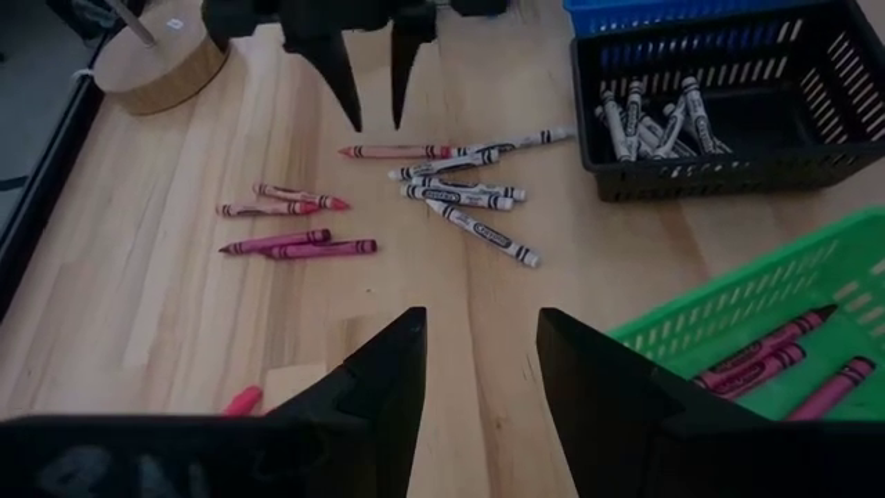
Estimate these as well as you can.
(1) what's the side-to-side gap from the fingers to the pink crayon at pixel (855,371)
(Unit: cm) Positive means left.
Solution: -17.9
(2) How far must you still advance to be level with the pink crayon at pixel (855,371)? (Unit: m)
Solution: 0.078
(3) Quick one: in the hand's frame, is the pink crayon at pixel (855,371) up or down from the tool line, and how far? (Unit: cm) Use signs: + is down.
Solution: 6.6
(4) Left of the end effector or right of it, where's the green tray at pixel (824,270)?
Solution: right
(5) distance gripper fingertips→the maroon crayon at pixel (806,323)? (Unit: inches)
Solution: 7.9
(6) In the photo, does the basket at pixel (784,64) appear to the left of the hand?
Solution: Nope.
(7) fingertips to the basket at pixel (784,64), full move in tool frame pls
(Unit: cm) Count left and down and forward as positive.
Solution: -20.5, -7.2, 21.1
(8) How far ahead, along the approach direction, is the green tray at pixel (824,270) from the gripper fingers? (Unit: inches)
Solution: 4.1
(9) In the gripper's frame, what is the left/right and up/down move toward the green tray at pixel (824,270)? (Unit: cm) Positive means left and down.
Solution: -17.4, 2.6
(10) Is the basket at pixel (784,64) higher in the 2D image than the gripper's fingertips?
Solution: Yep.
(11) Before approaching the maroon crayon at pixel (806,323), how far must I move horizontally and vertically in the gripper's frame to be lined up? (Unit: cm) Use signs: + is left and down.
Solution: -16.8, 5.2
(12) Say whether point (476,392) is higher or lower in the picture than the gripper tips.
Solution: Lower.
